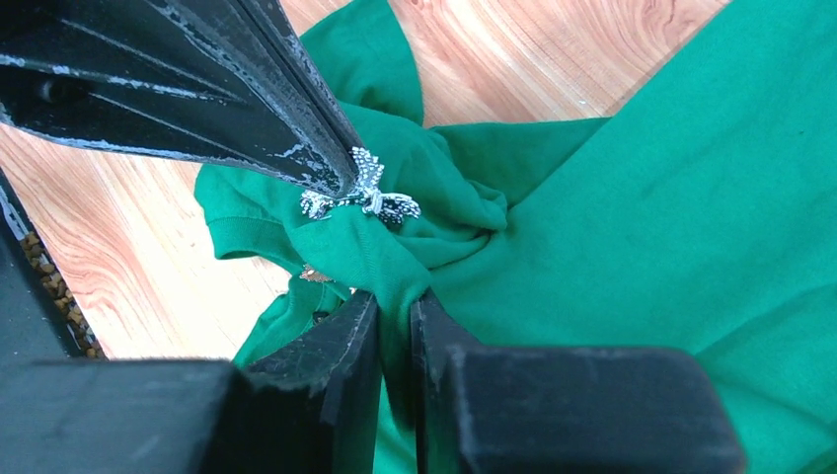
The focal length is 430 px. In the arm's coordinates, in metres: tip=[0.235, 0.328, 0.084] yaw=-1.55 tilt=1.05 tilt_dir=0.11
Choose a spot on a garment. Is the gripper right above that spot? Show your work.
Garment: at (632, 229)
Where the gripper would land: (423, 291)
Offset right in the image ≈ 0.097 m
Offset up in the image ≈ 0.027 m
Image right, in the arm's axes = (cos(yaw), sin(yaw)) = (cos(-1.55), sin(-1.55)) = (0.021, -1.000)
Image up, in the arm's axes = (-sin(yaw), cos(yaw)) = (1.000, 0.021)
Move = offset right × image right + offset up × image up = 0.097 × (0.021, -1.000) + 0.027 × (1.000, 0.021) = (0.029, -0.096) m
Target = tip + move = (0.235, 0.328) + (0.029, -0.096) = (0.264, 0.232) m
Length of the move = √(0.029² + (-0.096)²) = 0.100 m
Lined up (within 0.02 m)? 0.100 ≥ 0.02, so no
